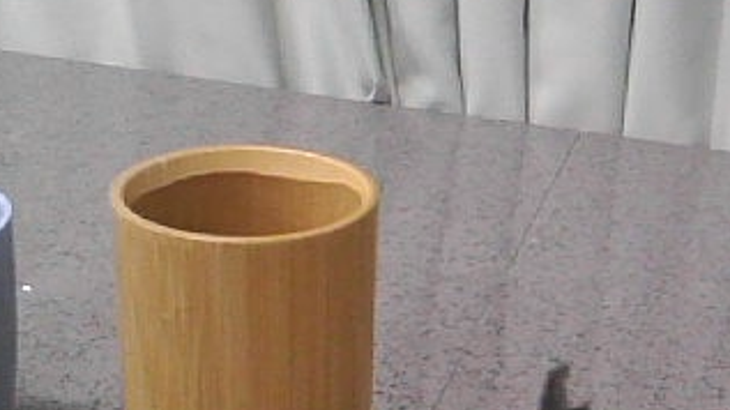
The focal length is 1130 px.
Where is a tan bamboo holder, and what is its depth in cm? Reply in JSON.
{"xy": [245, 240], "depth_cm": 32.4}
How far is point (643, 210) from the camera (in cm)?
70.0
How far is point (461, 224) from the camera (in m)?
0.664
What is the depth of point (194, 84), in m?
0.868
